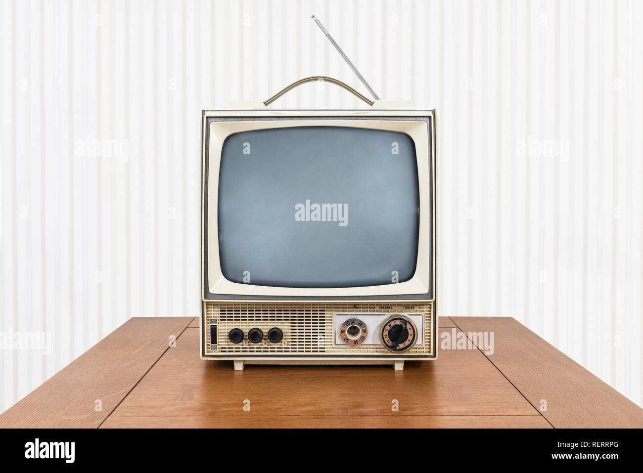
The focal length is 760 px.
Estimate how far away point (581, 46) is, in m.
1.695
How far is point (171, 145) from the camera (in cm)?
170.2
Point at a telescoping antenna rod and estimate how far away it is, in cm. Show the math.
Position in the image: (345, 57)
Edges: (312, 15), (378, 100)
Apparent size = sqrt((378 - 312)**2 + (100 - 15)**2) = 108 px
Real size ~ 18.1 cm
Distance from the camera = focal length * real size / apparent size = 760 * 18.1 / 108 = 127.4 cm
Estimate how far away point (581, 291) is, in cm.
173.4
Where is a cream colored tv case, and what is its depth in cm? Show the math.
Position in the image: (319, 308)
Edges: (314, 364), (329, 111)
Apparent size = sqrt((329 - 314)**2 + (364 - 111)**2) = 253 px
Real size ~ 38.3 cm
Distance from the camera = focal length * real size / apparent size = 760 * 38.3 / 253 = 115.1 cm
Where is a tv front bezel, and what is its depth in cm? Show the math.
Position in the image: (320, 117)
Edges: (203, 202), (434, 202)
Apparent size = 434 - 203 = 231 px
Real size ~ 34.9 cm
Distance from the camera = focal length * real size / apparent size = 760 * 34.9 / 231 = 114.8 cm
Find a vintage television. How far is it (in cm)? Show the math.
Position in the image: (319, 233)
Edges: (314, 362), (324, 27)
Apparent size = sqrt((324 - 314)**2 + (362 - 27)**2) = 335 px
Real size ~ 50.7 cm
Distance from the camera = focal length * real size / apparent size = 760 * 50.7 / 335 = 115.0 cm
